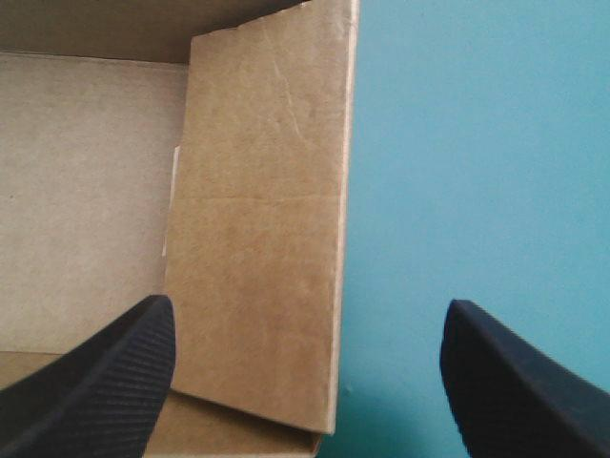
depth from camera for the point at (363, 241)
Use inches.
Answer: Somewhere near 11.5 in.
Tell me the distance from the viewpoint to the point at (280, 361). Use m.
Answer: 0.185 m.
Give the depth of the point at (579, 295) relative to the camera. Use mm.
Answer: The point at (579, 295) sits about 292 mm away.
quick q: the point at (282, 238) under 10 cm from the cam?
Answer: no
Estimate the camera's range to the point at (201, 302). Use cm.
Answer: The point at (201, 302) sits about 21.8 cm away.
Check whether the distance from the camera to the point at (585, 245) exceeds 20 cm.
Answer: yes
